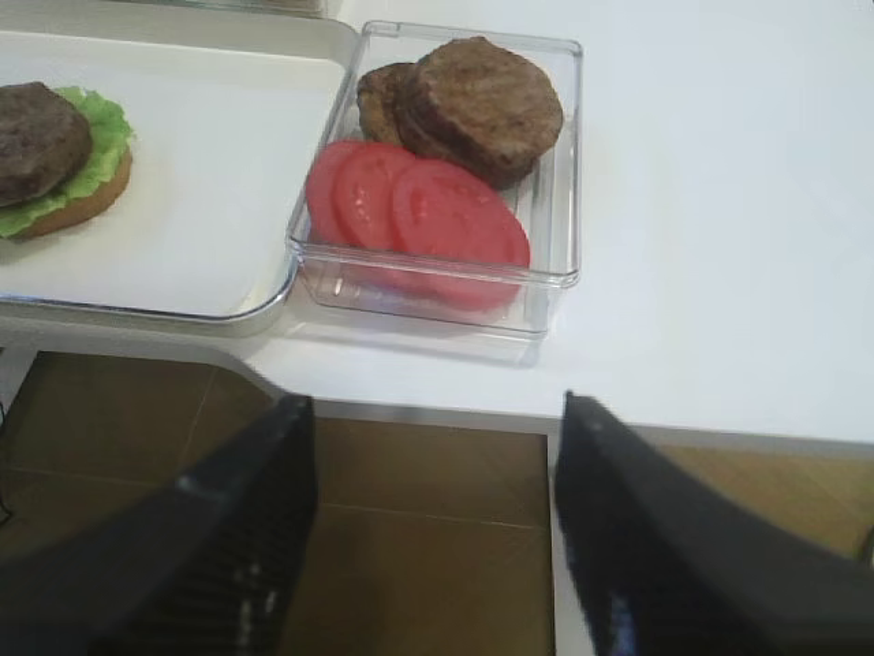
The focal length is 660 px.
**Relative to the gripper, how far over to the left or right is the brown patty at 44,130 in cm? Tell me briefly.**
Should be 20.2 cm left.

**how far the hamburger at 64,151 from gripper fingers
(Unit: cm) Tell me briefly.**
Close to 31.1 cm.

**Would a 15 cm advance of the TCP along its approach vector fall short of the brown patty at 44,130? Yes or no?**
yes

